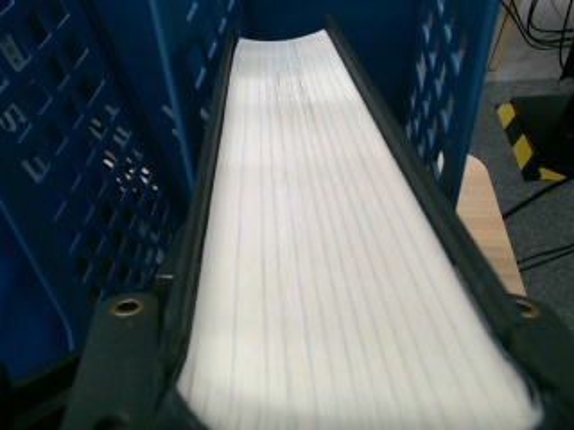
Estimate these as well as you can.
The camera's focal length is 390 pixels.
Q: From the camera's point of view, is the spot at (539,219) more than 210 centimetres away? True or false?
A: False
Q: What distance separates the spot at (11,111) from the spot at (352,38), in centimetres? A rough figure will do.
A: 16
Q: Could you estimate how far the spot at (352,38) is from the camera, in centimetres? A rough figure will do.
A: 20
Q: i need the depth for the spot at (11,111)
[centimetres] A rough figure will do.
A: 15
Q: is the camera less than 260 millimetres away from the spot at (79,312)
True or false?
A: True
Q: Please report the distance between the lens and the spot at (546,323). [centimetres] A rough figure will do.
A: 7
